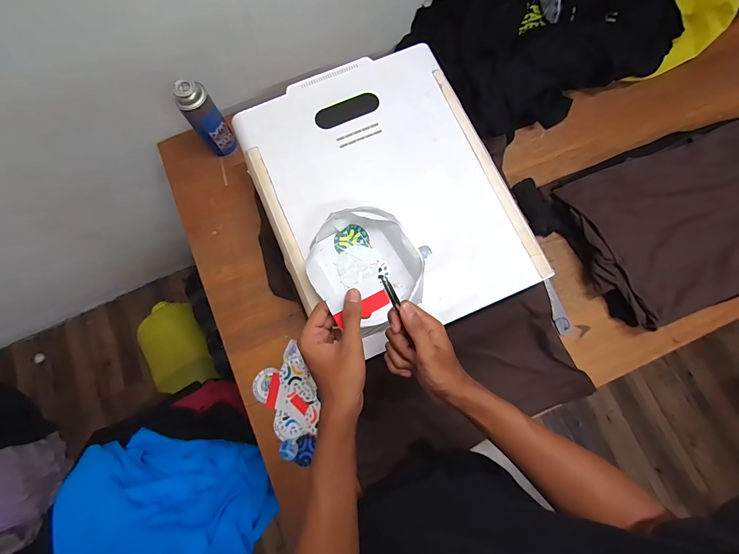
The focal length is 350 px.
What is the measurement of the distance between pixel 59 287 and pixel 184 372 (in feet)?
2.299

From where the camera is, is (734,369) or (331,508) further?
(734,369)

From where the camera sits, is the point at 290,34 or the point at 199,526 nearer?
the point at 199,526

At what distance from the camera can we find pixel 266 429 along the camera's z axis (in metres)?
0.683

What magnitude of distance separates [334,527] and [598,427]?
1.445m

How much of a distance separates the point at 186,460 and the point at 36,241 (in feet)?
3.826

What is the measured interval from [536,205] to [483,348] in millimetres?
327

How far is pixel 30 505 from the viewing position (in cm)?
132.7

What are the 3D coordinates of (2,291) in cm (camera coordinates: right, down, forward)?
(-139.0, 5.6, 134.3)

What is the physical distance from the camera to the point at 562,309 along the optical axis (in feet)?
2.381

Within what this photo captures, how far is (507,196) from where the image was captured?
0.611m

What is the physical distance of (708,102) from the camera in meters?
0.834

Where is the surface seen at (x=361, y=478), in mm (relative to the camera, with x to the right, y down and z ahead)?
(-16, 375, 659)

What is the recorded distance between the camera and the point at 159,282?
160.3 centimetres

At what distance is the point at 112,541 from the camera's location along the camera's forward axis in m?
0.733

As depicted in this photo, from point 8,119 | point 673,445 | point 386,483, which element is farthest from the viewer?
point 673,445

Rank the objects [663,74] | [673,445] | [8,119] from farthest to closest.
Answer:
1. [673,445]
2. [8,119]
3. [663,74]

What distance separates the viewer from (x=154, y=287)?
1.592 m

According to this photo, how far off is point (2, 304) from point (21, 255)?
224 millimetres

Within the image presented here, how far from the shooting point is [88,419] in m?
1.407

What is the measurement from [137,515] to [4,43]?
1.294 meters

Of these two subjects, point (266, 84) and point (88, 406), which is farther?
point (88, 406)

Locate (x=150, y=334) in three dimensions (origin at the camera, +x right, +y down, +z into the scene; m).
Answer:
(-0.784, 0.207, 1.272)
